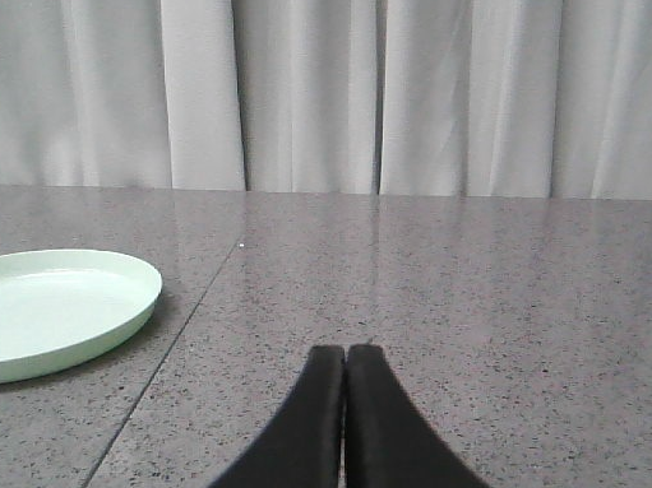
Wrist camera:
Report the depth difference of pixel (102, 70) with respect to pixel (74, 344). Answer in centimeters. Return JSON.
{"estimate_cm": 39.0}

Report the depth difference of pixel (189, 65) with respect to pixel (213, 373). Answer in centimeters. Return JSON.
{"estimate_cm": 36.0}

Report the depth difference of pixel (596, 322) with respect to pixel (197, 399). Answer in centimeters. Return JSON.
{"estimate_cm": 8.0}

Looking at this photo, what's the depth of pixel (622, 128) (centimeters)? Return JSON.
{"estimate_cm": 76.1}

Between pixel (74, 344) and pixel (622, 128), how far is it (centimeters)? Return JSON.
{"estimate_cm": 66.8}

